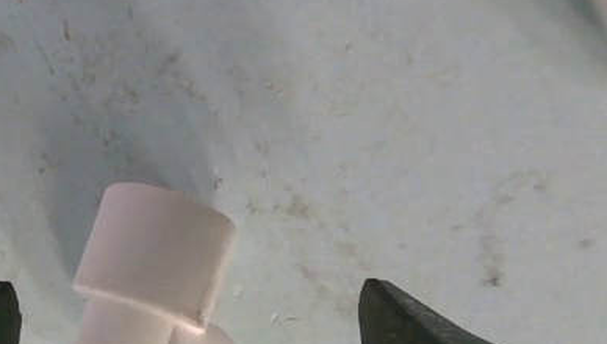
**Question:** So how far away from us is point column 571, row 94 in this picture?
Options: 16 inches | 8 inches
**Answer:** 8 inches

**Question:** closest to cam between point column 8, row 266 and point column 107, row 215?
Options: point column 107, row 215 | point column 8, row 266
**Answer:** point column 107, row 215

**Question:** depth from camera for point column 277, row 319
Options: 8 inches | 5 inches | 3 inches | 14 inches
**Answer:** 8 inches

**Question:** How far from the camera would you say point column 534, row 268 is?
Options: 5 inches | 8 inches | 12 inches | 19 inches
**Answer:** 8 inches

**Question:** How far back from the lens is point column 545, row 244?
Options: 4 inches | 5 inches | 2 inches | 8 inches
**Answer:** 8 inches

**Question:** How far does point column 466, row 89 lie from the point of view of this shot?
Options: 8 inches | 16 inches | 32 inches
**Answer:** 8 inches

